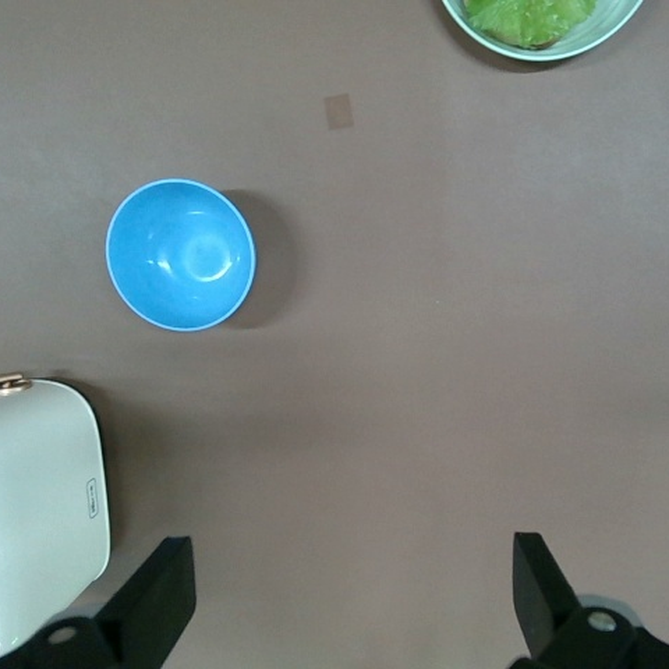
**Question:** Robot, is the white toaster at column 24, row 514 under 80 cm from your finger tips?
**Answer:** yes

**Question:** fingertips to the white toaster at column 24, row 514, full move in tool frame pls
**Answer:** 29.8 cm left, 10.9 cm down and 27.7 cm forward

